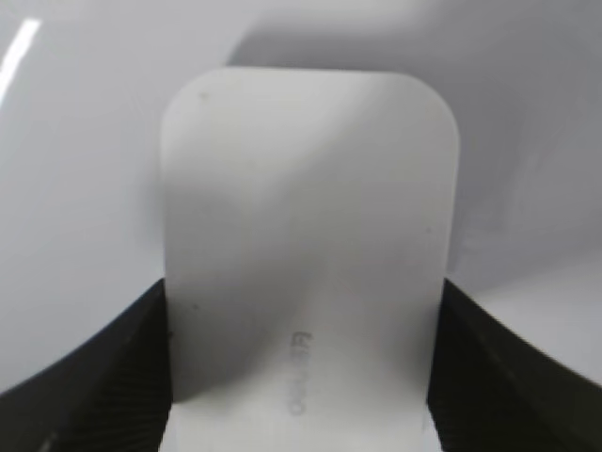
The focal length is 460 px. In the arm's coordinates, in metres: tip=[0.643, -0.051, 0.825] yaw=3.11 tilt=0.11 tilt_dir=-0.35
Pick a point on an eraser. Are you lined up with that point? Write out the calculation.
Eraser: pixel (307, 235)
Going straight down, the gripper lands at: (298, 305)
Gap right in the image ≈ 0.003 m
Gap up in the image ≈ 0.027 m
Image right, in the arm's axes = (cos(yaw), sin(yaw)) = (cos(3.11), sin(3.11)) = (-1.000, 0.032)
Image up, in the arm's axes = (-sin(yaw), cos(yaw)) = (-0.032, -1.000)
Move = gap right × image right + gap up × image up = 0.003 × (-1.000, 0.032) + 0.027 × (-0.032, -1.000) = (-0.004, -0.027) m
Target = tip + move = (0.643, -0.051) + (-0.004, -0.027) = (0.639, -0.078) m
Length of the move = √((-0.004)² + (-0.027)²) = 0.027 m
Lined up (within 0.02 m)? 0.027 ≥ 0.02, so no
